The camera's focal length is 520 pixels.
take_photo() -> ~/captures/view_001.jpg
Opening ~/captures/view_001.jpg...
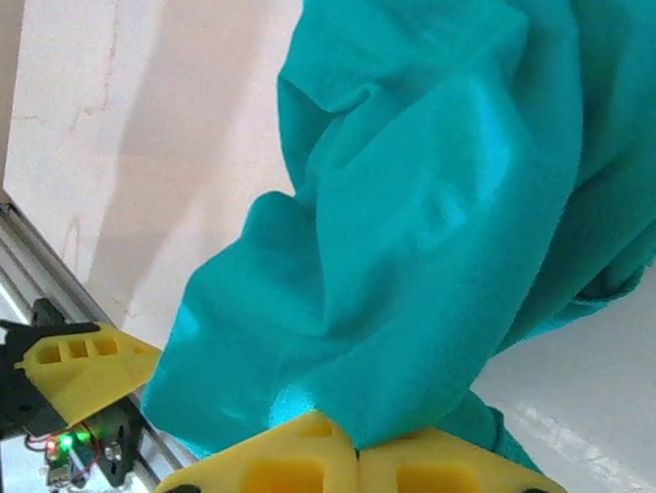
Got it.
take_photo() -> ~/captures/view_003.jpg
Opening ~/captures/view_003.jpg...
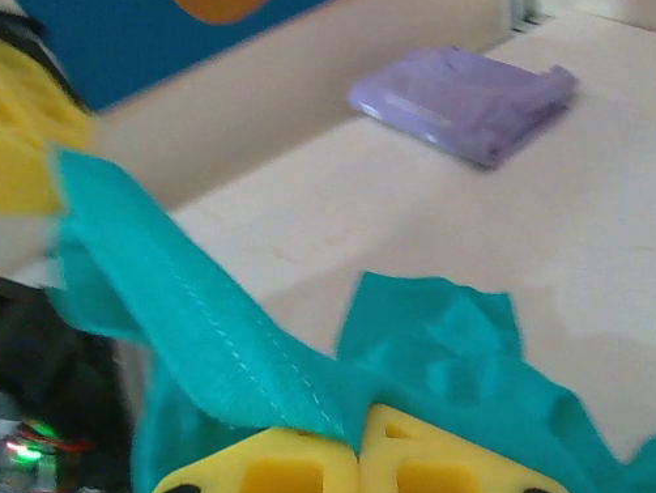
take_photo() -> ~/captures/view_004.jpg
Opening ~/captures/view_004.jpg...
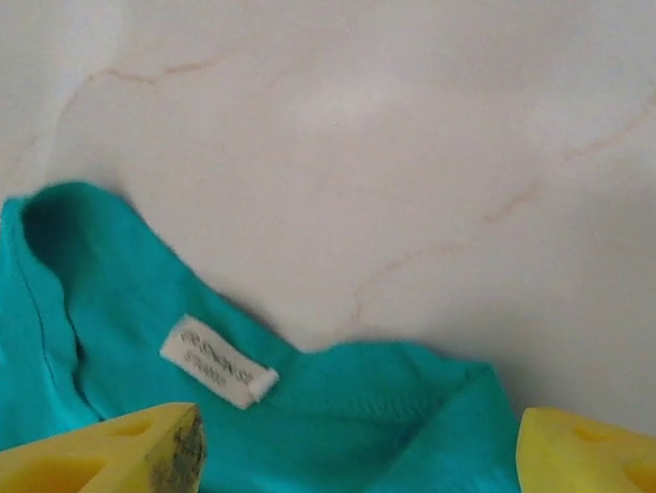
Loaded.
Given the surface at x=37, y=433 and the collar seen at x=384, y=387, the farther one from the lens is the surface at x=37, y=433.
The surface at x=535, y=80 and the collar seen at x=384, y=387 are 9.8 cm apart.
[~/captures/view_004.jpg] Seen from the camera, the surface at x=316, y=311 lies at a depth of 17.5 cm.
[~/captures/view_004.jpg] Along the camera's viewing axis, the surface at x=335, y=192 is 17.0 cm out.
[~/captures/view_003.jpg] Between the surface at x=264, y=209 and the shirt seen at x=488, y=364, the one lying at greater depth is the surface at x=264, y=209.
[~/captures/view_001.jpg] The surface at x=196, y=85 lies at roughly 32.5 cm from the camera.
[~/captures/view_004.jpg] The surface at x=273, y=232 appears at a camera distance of 18.2 cm.
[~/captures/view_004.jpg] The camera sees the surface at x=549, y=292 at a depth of 13.9 cm.
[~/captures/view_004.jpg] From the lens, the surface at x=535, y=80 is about 13.9 cm away.
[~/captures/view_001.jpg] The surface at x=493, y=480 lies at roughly 6.4 cm from the camera.
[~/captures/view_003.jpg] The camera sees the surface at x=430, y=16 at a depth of 76.0 cm.
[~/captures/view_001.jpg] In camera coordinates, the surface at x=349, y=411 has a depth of 7.9 cm.
